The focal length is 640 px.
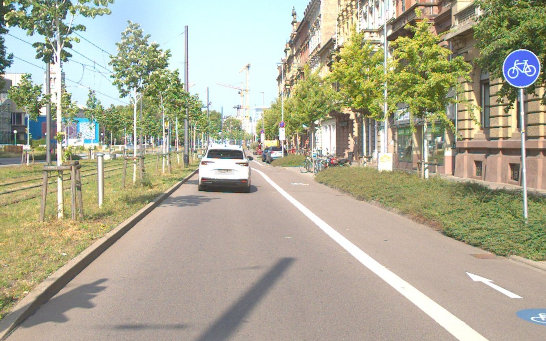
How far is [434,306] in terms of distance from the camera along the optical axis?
6426mm

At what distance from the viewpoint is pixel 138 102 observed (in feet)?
70.4

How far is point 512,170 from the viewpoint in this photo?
25151 mm

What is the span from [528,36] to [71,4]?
26.0ft

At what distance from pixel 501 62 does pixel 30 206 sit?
11102 millimetres

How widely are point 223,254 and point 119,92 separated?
46.5 feet

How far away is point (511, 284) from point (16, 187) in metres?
19.4

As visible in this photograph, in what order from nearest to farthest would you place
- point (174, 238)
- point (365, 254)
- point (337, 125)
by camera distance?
point (365, 254), point (174, 238), point (337, 125)

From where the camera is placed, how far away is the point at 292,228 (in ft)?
40.7

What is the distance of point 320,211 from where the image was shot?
16.1 m

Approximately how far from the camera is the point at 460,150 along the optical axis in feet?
99.5

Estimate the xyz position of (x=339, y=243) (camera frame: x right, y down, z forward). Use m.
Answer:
(1.10, 1.16, 10.80)

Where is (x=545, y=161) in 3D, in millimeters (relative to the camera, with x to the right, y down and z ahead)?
(9295, -307, 22289)

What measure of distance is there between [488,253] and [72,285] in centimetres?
654

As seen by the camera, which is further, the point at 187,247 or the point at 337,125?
the point at 337,125

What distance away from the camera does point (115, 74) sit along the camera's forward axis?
21.4 m

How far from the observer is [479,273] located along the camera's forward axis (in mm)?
8397

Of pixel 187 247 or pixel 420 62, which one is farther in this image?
pixel 420 62

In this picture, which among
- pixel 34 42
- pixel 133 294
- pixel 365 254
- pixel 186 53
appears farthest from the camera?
pixel 186 53

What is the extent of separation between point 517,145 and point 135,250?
19.0 meters

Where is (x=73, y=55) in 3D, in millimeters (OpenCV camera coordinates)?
(-3837, -2099, 12053)

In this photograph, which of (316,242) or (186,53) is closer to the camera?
(316,242)

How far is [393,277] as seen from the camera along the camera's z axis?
25.8ft
